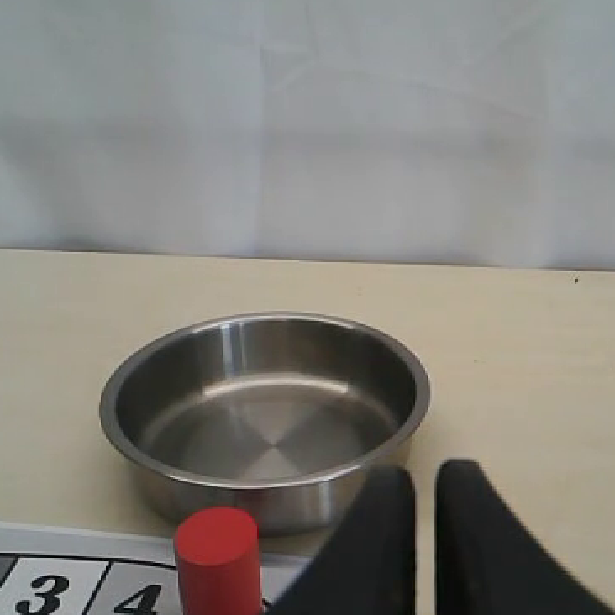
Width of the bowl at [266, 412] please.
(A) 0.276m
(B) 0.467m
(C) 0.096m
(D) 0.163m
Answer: D
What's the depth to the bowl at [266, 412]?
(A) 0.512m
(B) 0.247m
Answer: A
